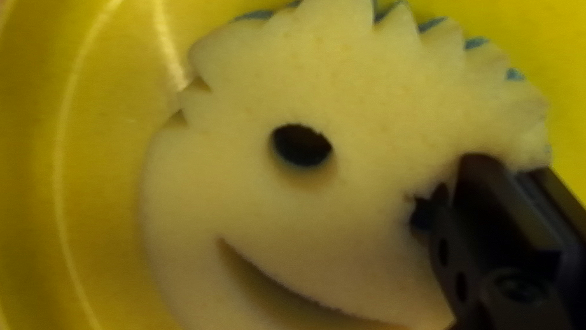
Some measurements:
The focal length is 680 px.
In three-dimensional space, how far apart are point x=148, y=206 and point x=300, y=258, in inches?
1.6 inches.
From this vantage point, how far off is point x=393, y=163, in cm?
15.9 centimeters.
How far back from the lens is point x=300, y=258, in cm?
17.1 centimeters.
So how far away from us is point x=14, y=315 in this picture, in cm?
20.0 centimeters.
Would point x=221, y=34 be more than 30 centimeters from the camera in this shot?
Nope.
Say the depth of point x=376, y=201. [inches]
6.4 inches.
